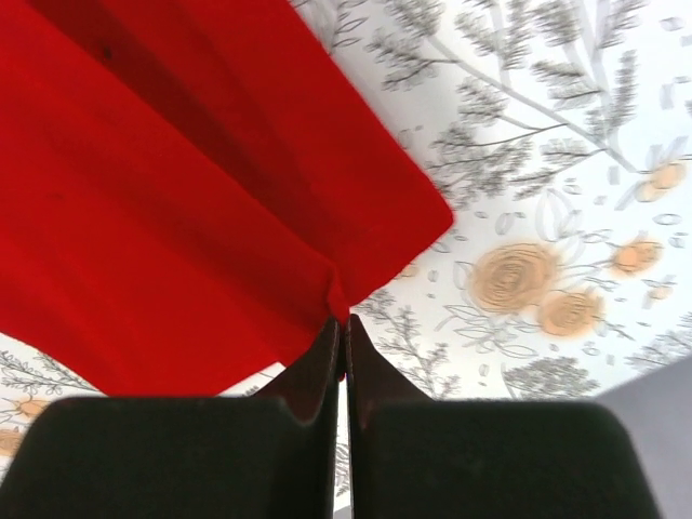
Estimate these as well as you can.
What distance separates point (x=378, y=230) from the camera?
Depth: 17.0 cm.
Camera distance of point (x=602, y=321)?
I'd estimate 21.0 cm.
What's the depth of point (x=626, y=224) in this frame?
Roughly 17.8 cm.
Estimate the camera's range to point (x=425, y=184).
The camera is 16.1 cm from point (x=425, y=184).
